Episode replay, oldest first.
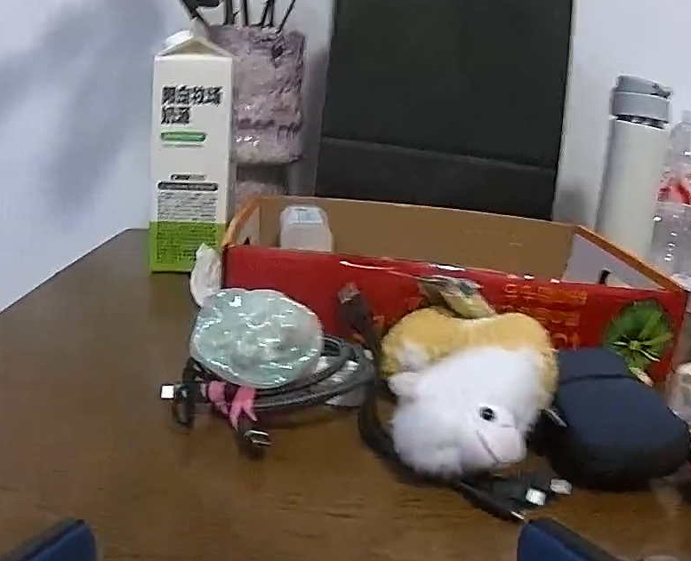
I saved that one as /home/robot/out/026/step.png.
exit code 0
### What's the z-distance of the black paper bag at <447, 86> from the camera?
approx. 26.0 inches

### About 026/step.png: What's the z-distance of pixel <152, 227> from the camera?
approx. 22.9 inches

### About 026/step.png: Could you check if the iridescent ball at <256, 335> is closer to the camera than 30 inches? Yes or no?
yes

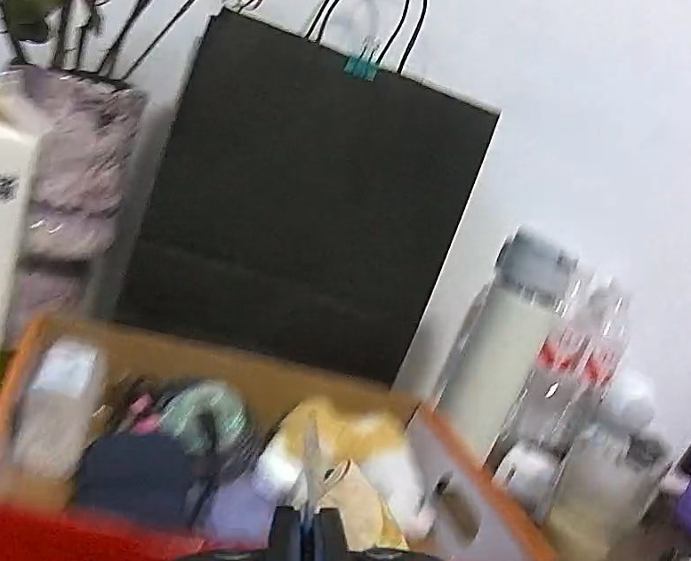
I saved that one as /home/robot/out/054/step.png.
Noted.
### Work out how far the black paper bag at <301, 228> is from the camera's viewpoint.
approx. 21.3 inches

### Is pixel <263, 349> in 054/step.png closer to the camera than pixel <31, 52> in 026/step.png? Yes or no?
yes

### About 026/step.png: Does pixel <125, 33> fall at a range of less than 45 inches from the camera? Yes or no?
yes

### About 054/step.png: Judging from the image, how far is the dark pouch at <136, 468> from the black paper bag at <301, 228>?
approx. 9.8 inches

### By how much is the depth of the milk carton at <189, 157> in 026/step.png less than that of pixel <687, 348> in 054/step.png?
9.6 inches

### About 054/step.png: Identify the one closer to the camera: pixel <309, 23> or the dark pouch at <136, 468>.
the dark pouch at <136, 468>

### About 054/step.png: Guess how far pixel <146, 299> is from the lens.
approx. 20.8 inches

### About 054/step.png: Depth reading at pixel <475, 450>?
approx. 22.5 inches

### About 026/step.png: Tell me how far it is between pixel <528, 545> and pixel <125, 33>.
approx. 30.9 inches

